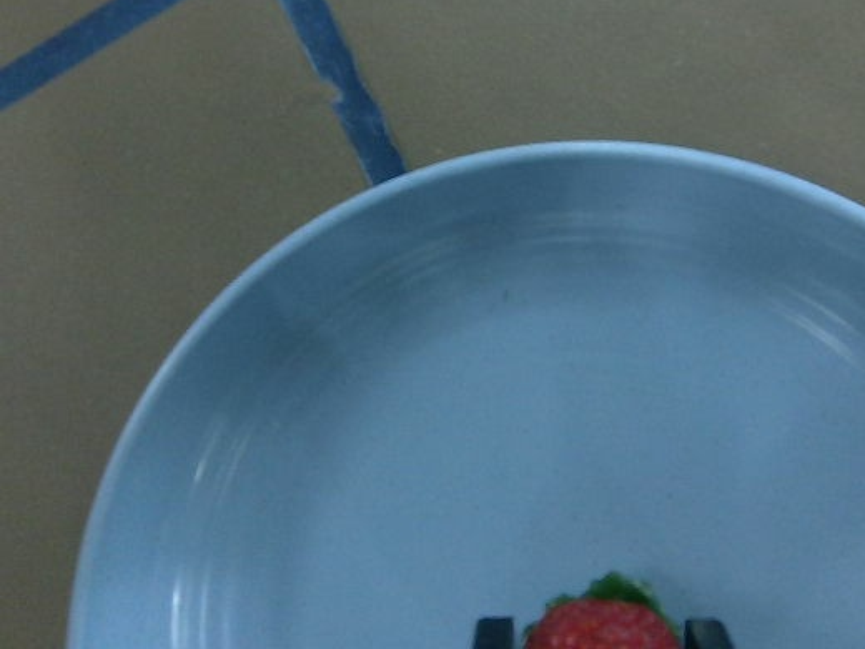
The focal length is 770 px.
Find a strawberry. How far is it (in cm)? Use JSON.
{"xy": [616, 616], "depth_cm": 13.4}
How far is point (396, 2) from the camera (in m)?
0.174
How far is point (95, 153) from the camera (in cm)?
18.3
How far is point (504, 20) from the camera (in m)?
0.170
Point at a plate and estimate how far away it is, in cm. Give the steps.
Position in the image: (534, 370)
Endpoints: (567, 143), (567, 589)
Size in the image = 589 - 143 = 446 px
Real size ~ 9.0 cm
Depth = focal length * real size / size in the image = 770 * 9.0 / 446 = 15.5 cm
